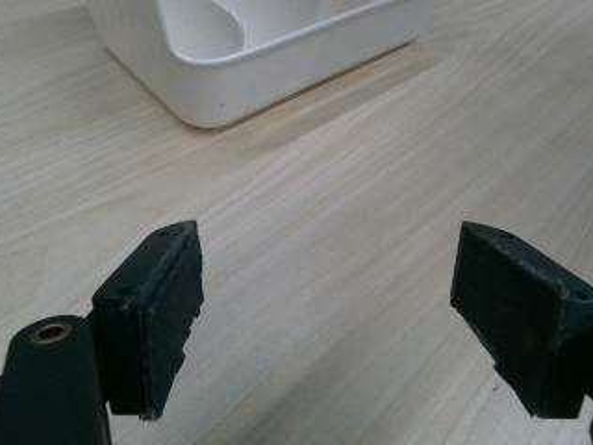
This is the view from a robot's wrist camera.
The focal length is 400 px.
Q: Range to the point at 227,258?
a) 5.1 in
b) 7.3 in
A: b) 7.3 in
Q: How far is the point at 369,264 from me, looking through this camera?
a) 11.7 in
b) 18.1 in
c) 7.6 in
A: c) 7.6 in
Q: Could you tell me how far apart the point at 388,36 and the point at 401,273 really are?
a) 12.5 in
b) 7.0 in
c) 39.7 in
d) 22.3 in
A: b) 7.0 in
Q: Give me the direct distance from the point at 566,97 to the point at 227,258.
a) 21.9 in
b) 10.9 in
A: b) 10.9 in
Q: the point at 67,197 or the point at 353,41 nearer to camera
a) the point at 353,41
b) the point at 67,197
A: b) the point at 67,197
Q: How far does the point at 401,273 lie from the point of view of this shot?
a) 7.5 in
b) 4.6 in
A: a) 7.5 in
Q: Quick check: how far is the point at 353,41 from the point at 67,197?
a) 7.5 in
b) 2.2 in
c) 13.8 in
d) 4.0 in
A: a) 7.5 in
